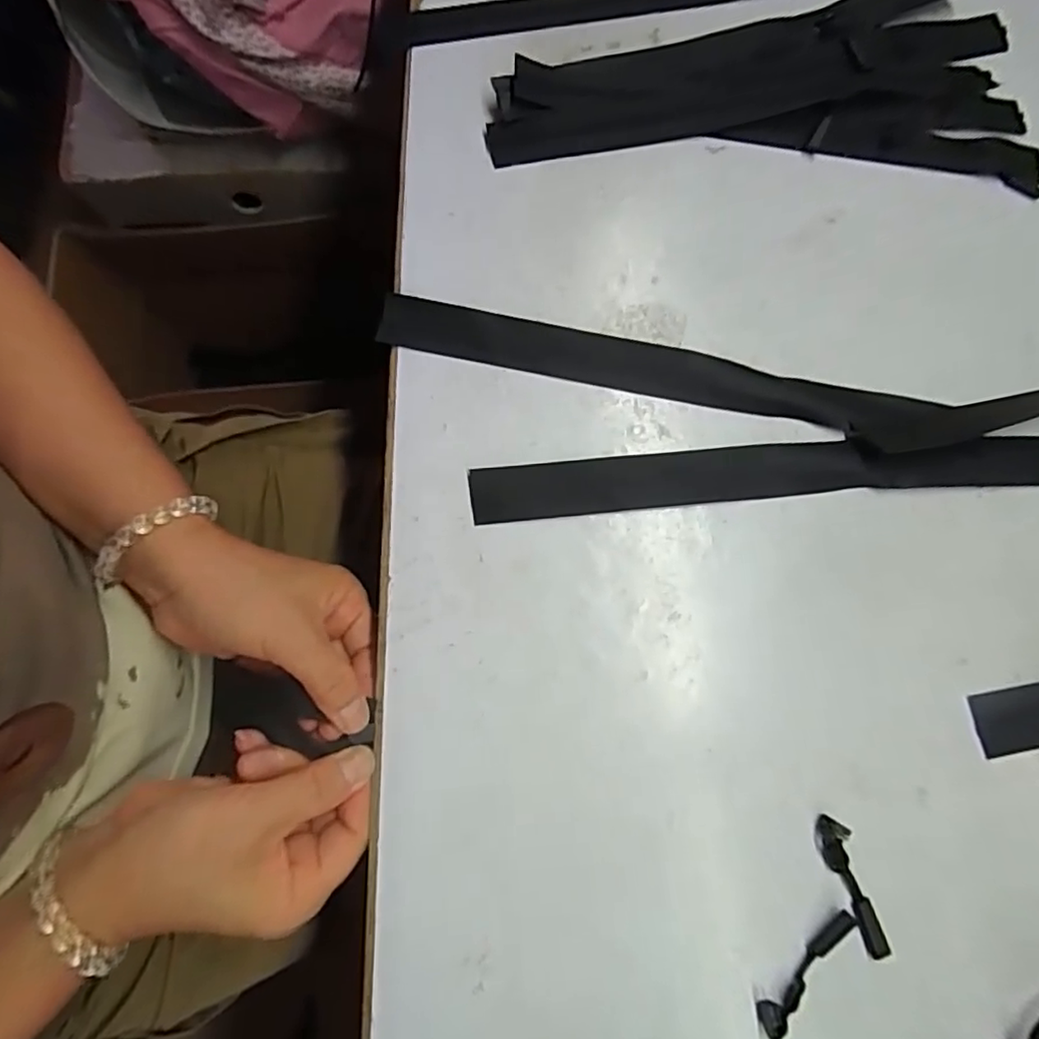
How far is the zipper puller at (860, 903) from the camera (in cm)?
29.1
